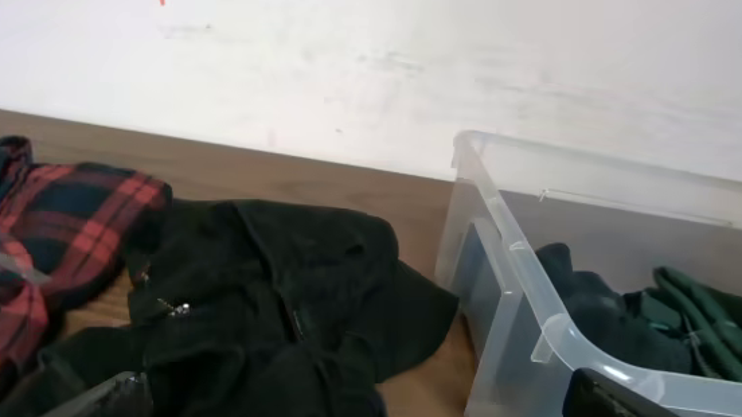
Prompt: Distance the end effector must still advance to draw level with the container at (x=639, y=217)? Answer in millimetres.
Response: 304 mm

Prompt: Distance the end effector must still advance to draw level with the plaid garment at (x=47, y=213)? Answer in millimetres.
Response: 225 mm

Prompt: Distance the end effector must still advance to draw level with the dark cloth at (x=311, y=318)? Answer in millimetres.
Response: 136 mm

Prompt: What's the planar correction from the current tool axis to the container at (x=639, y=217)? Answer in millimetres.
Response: right by 273 mm, down by 88 mm

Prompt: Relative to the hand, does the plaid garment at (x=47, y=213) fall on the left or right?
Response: left

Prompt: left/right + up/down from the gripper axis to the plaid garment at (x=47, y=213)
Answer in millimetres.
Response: left by 223 mm, down by 52 mm

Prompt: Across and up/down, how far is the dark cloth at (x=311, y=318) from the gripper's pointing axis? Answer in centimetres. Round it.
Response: left by 2 cm, down by 8 cm

